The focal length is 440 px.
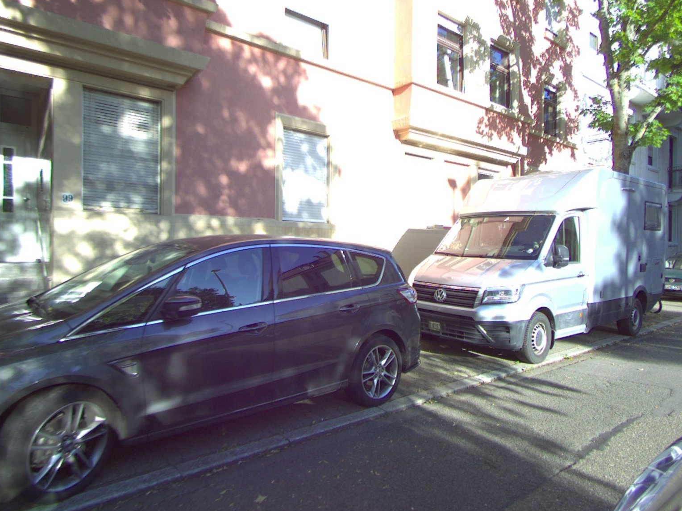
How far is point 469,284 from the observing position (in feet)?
20.5

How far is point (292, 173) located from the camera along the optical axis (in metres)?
8.55

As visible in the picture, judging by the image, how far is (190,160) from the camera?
7.05 meters

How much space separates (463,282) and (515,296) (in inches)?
26.5

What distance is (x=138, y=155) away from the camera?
6.64m

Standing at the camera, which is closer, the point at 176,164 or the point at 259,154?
the point at 176,164

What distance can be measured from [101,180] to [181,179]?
3.90 feet

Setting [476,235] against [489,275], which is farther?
[476,235]

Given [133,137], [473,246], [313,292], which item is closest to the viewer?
[313,292]

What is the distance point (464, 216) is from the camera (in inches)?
316

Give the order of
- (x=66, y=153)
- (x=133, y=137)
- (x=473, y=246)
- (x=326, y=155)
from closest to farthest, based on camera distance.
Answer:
(x=66, y=153), (x=133, y=137), (x=473, y=246), (x=326, y=155)

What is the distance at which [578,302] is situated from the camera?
23.8ft

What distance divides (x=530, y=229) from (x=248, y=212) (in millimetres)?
5031

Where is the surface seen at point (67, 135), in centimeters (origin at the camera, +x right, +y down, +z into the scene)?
(-384, -161, 588)

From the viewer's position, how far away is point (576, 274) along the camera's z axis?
6.93m

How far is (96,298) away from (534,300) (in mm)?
5388

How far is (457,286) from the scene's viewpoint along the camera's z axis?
637 cm

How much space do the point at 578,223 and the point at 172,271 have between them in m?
6.54

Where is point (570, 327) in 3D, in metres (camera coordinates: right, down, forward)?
(3.40, 1.03, 6.96)

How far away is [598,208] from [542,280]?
2031 mm

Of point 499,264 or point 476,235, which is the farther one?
point 476,235

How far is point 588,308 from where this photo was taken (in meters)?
7.23

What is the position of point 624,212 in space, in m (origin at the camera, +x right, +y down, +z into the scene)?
(4.77, -0.71, 7.93)
